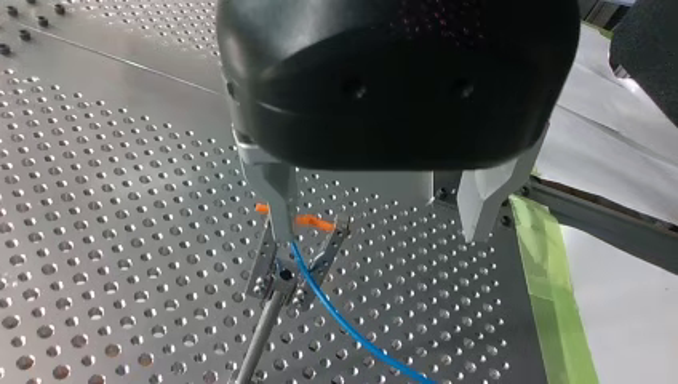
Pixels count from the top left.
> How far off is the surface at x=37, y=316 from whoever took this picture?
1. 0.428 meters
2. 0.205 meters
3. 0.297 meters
3.
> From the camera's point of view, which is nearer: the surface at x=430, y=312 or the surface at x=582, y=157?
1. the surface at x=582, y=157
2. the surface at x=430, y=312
2.
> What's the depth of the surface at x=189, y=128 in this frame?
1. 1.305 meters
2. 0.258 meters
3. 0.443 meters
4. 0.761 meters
3.
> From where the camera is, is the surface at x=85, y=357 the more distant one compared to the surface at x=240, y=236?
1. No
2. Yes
1.
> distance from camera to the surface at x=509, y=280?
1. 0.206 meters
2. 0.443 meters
2.
